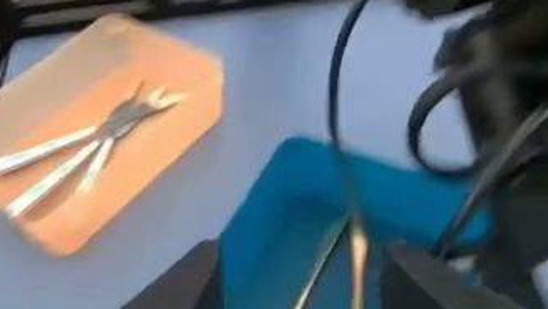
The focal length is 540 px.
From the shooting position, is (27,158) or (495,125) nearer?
(495,125)

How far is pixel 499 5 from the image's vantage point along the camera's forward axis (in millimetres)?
297

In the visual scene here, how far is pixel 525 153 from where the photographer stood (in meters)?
0.27

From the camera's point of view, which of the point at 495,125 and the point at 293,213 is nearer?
the point at 495,125

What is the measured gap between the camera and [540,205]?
251mm

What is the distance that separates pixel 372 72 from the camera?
25.43 inches

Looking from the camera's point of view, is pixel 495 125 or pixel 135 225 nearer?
pixel 495 125

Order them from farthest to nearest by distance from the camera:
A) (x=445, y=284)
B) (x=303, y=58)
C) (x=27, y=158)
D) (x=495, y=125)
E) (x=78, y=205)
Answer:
(x=303, y=58) > (x=27, y=158) > (x=78, y=205) > (x=495, y=125) > (x=445, y=284)

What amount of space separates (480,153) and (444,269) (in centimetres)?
23.8

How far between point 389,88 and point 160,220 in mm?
298

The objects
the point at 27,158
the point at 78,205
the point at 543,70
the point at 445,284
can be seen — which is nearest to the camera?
the point at 445,284

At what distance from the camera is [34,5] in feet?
2.45

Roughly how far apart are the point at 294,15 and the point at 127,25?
8.98 inches

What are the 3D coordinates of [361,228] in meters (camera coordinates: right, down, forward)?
(0.079, 0.068, 0.493)

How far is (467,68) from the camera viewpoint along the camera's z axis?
0.31 m

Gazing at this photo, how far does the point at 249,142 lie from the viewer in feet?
1.91

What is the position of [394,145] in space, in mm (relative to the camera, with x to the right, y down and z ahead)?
(123, -9, 564)

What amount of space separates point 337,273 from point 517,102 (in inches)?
9.04

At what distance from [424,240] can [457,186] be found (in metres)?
0.07

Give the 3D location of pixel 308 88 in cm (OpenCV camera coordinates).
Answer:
(3.8, -7.6, 63.4)

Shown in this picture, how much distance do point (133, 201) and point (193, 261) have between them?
46.8cm

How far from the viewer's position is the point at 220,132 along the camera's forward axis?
1.957ft

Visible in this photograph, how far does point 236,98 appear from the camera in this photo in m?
0.63
